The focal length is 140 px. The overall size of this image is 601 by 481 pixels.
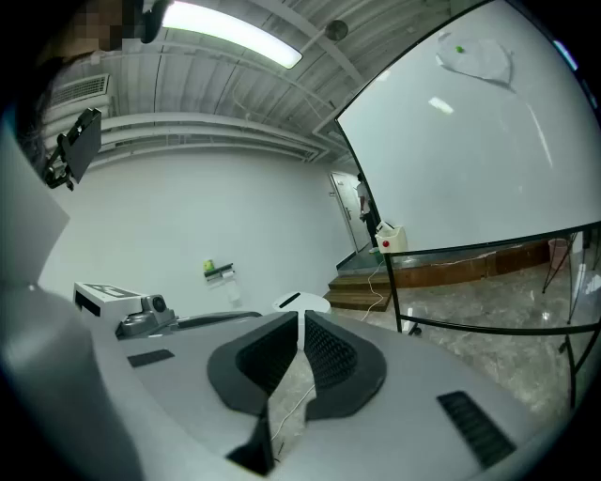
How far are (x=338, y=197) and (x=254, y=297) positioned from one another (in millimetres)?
2644

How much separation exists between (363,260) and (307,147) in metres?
2.274

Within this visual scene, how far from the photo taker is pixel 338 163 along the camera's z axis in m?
3.450

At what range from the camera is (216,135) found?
1369 millimetres

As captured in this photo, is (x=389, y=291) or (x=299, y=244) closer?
(x=389, y=291)

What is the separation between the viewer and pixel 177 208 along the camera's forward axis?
3.655ft

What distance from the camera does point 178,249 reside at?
1.065m

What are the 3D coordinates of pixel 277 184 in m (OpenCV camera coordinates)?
(-0.349, -0.825, 2.011)

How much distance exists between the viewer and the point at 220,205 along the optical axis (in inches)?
55.37

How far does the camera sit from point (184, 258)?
3.556 feet

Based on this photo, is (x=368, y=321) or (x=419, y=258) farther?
(x=419, y=258)

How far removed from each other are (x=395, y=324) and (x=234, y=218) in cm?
200.6

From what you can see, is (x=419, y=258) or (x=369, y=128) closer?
(x=369, y=128)

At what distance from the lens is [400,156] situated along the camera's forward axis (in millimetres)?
513

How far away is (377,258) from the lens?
7.563 feet

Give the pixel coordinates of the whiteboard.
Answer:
(469, 160)

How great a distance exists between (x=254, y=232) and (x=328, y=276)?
1.399 metres

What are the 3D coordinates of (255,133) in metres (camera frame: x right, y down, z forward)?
(-0.589, -1.389, 1.555)
